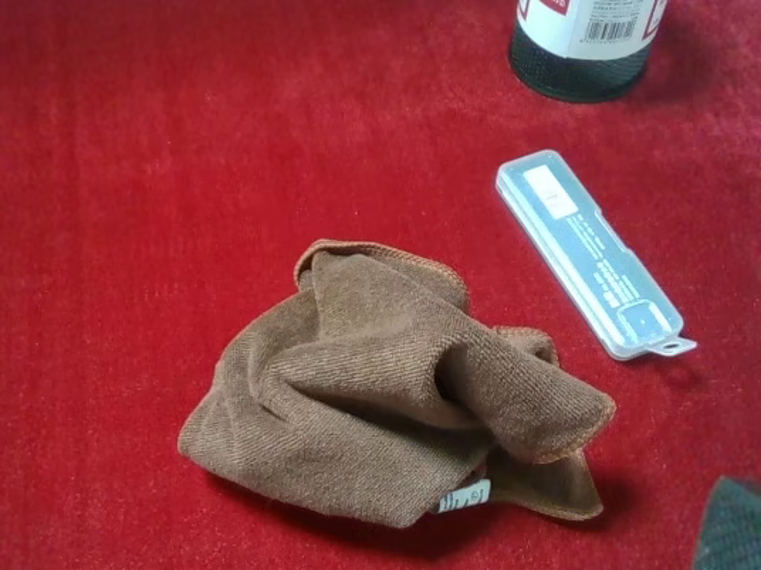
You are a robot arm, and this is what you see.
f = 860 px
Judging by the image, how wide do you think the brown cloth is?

I'd put it at 149 millimetres.

